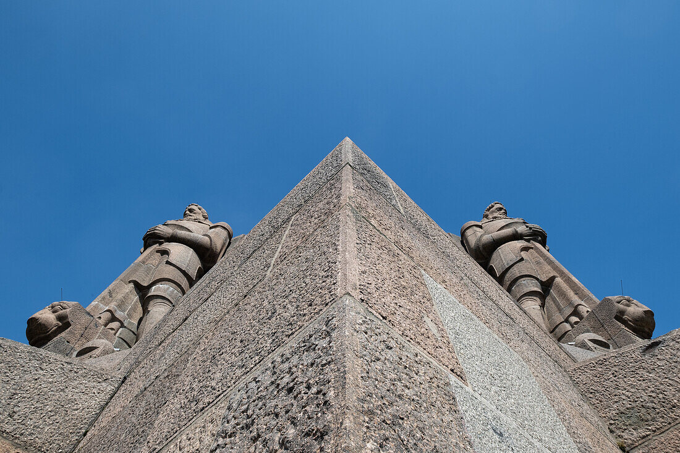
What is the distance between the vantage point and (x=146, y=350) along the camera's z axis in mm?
3520

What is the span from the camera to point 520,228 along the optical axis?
7.73 m

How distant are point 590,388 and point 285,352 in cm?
221

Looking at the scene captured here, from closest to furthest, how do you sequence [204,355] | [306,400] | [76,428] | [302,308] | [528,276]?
1. [306,400]
2. [302,308]
3. [204,355]
4. [76,428]
5. [528,276]

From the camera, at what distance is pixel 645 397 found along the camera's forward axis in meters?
2.97

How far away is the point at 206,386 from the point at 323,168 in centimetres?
161

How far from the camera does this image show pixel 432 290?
8.25ft

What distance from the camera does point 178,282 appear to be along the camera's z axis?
21.8 feet

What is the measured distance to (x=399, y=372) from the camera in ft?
5.51

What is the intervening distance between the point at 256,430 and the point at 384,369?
0.39m

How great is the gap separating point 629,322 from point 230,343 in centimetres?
334

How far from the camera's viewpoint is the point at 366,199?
2.78 m

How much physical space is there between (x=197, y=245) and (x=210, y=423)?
5761 mm

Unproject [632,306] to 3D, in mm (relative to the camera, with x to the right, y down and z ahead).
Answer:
(2239, 610, 4398)

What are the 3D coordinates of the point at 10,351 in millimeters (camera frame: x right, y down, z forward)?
(-1664, 633, 2900)

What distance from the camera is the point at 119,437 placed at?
7.98ft

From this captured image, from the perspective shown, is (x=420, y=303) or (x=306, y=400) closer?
(x=306, y=400)

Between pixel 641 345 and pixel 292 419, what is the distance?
2.55 metres

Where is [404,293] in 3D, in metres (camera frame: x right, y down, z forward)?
(0.25, 0.26, 2.20)

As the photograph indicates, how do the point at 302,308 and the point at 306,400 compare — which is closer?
the point at 306,400

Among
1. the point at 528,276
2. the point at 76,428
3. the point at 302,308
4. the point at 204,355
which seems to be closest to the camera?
the point at 302,308

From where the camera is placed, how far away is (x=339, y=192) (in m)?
2.73
